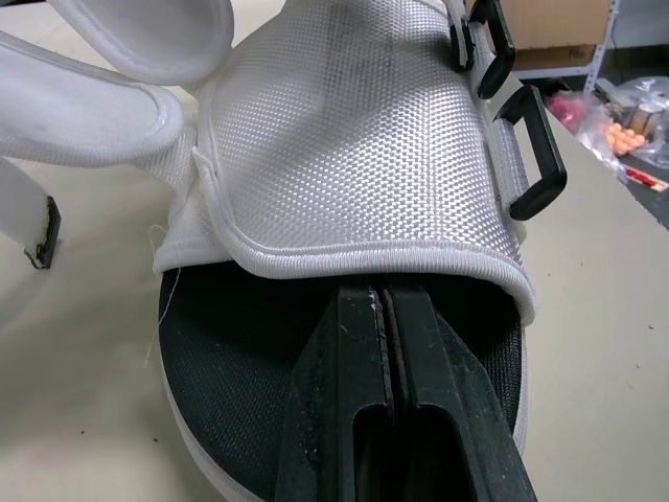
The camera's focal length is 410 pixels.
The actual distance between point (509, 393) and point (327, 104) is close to 8 cm.
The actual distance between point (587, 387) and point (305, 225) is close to 10 cm.
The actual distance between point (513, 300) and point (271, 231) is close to 6 cm.
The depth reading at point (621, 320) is 13 cm.
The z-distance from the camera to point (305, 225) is 9 cm.
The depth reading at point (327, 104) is 11 cm.
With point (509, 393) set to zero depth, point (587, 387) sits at 3 cm.
